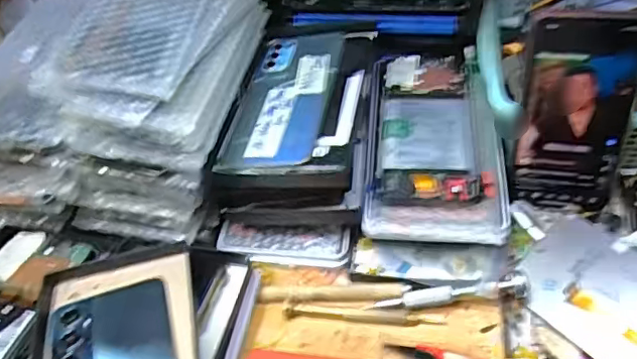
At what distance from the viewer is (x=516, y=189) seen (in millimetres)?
428

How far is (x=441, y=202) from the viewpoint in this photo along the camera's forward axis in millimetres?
390

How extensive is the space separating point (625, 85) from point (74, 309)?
1.278ft

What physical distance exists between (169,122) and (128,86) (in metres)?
0.032

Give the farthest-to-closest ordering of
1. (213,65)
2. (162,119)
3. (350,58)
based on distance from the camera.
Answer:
(350,58), (213,65), (162,119)

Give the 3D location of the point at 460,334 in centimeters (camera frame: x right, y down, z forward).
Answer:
(9.5, 10.3, 37.8)

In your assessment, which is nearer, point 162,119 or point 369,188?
point 162,119

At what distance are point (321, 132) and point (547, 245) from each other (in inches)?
6.99

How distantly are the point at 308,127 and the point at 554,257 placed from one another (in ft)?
0.631

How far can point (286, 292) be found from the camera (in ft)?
1.315

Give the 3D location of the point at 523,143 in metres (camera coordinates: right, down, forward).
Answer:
(0.150, -0.026, 0.412)

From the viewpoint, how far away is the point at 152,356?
0.340 meters

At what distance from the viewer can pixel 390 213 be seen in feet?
1.281

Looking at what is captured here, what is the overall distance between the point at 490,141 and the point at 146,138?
244 mm

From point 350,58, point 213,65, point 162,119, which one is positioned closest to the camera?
point 162,119

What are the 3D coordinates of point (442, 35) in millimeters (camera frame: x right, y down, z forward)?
(105, -121, 477)

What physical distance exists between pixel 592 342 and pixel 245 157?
0.824 feet

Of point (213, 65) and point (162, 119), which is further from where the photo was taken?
point (213, 65)

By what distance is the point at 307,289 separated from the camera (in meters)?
0.403

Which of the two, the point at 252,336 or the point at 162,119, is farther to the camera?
the point at 252,336

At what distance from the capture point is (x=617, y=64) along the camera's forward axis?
0.371 m

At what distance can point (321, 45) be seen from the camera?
464 millimetres

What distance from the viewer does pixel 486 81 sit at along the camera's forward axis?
44.2 cm
